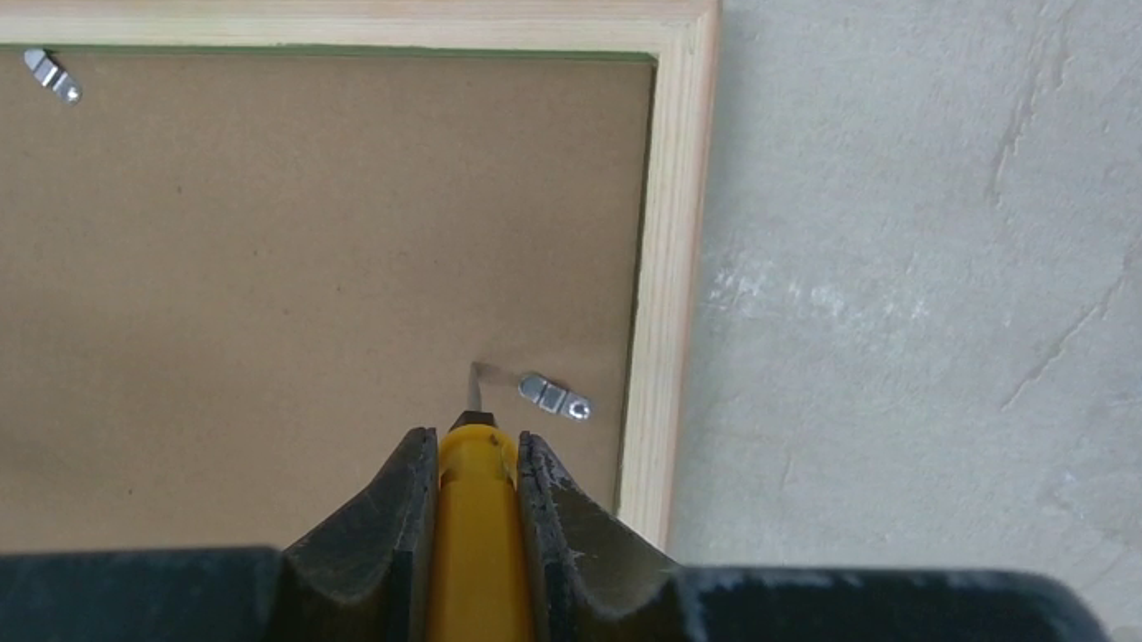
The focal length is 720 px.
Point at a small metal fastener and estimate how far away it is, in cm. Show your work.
Pixel: (43, 66)
Edges: (26, 50), (76, 100)
Apparent span = √((76 − 26)² + (100 − 50)²) = 71 px
Actual span ≈ 2.3 cm
Depth = focal length × actual span ÷ apparent span = 720 × 2.3 ÷ 71 = 23.3 cm
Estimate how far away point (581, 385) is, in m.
0.213
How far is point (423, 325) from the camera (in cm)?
21.9
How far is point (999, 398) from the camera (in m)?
0.199
